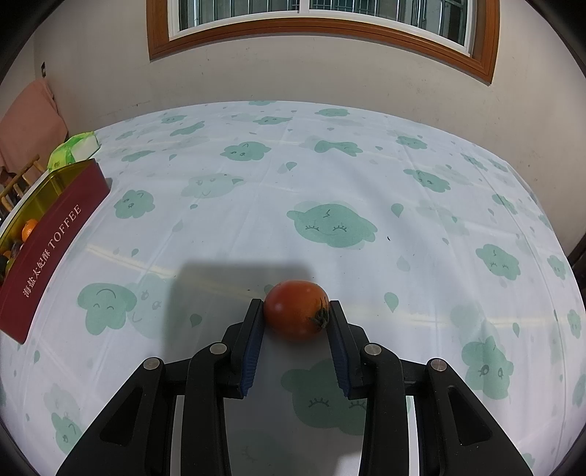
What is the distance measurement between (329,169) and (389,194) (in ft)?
0.226

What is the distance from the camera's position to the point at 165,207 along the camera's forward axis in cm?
18.9

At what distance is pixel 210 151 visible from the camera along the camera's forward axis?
0.262 m

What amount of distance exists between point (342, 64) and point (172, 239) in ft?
2.813

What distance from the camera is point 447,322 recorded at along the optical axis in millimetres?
120

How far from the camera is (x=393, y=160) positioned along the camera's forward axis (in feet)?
0.833

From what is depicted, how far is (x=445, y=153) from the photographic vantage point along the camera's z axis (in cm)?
29.9

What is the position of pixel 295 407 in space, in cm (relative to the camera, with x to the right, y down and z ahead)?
(0.1, 8.0, 9.3)

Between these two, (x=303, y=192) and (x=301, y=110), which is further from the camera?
(x=301, y=110)

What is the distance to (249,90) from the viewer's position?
772 mm

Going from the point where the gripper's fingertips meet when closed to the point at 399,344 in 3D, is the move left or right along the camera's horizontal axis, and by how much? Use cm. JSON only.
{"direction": "right", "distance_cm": 6.1}

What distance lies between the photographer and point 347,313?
0.128 m

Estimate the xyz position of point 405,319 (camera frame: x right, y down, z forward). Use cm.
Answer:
(7.0, 4.4, 12.4)

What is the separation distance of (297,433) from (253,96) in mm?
1033

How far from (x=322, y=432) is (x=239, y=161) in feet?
0.845

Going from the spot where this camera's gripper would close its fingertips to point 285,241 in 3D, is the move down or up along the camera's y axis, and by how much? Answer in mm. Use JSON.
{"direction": "up", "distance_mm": 41}

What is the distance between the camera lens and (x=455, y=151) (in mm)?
315

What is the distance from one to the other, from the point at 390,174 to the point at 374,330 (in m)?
0.183

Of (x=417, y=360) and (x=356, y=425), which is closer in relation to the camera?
(x=356, y=425)

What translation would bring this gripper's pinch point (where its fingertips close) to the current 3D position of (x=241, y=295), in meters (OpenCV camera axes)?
(-0.033, -0.007, 0.006)

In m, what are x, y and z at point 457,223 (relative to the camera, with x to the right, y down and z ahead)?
(0.166, -0.026, 0.184)

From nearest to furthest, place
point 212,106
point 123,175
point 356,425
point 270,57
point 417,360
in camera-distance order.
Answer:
1. point 356,425
2. point 417,360
3. point 123,175
4. point 212,106
5. point 270,57

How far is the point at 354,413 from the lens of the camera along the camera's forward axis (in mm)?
90

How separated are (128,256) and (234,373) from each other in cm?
14.9

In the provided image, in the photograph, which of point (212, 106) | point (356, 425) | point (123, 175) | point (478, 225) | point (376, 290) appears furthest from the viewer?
point (212, 106)

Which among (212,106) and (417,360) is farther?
(212,106)

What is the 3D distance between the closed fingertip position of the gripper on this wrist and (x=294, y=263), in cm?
3.4
